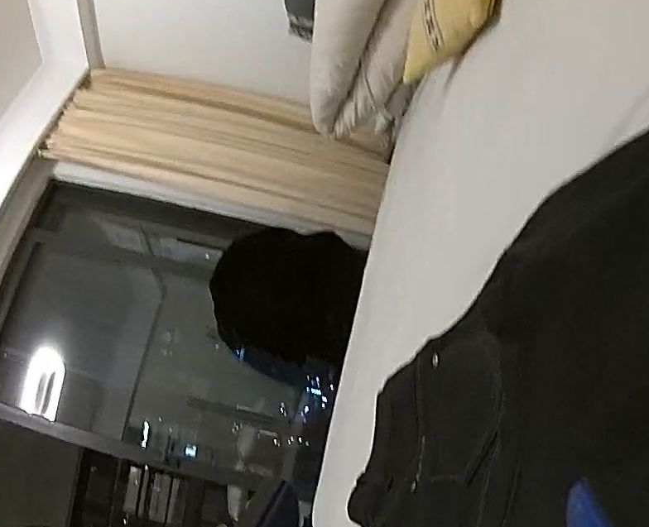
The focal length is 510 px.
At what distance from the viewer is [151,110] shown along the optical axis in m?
2.766

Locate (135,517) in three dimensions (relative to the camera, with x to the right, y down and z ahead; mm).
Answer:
(-1198, 1426, 2651)

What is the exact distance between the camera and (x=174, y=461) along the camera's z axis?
2.555 metres

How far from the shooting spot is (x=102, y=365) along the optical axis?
2.673 meters

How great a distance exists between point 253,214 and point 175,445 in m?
1.287

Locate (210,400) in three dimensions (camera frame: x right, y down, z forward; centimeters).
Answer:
(-63.8, 72.0, 269.0)

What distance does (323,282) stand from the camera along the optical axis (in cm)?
209.7

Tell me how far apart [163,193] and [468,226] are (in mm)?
2485

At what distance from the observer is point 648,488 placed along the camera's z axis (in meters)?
0.133

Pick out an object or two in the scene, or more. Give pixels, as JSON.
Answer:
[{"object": "dark window", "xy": [117, 358]}]

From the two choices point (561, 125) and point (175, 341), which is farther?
point (175, 341)

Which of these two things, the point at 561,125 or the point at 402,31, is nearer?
the point at 561,125

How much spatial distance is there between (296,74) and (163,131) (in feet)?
2.589

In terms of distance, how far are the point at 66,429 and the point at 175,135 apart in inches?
66.06

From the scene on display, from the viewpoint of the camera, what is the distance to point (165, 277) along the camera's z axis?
290.6 centimetres

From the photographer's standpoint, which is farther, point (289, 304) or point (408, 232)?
point (289, 304)

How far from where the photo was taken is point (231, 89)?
9.596ft

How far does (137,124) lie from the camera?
2.726 meters
